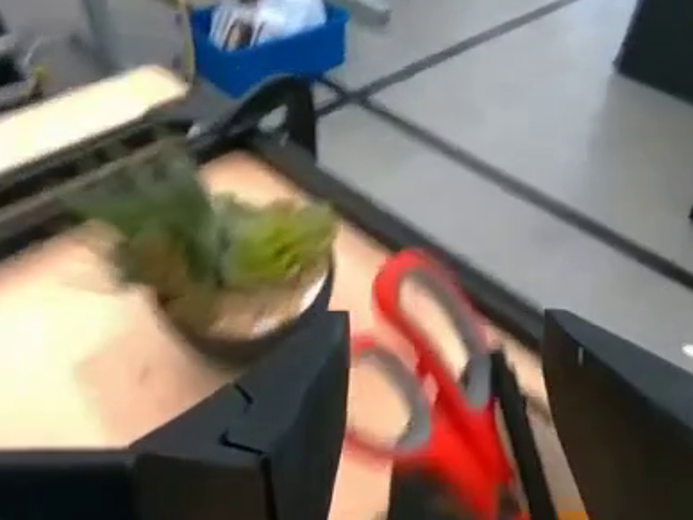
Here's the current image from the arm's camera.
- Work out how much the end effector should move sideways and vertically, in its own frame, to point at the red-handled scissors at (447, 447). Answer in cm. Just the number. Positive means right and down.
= [1.0, 7.9]
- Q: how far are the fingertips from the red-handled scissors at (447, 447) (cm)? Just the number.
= 10.0
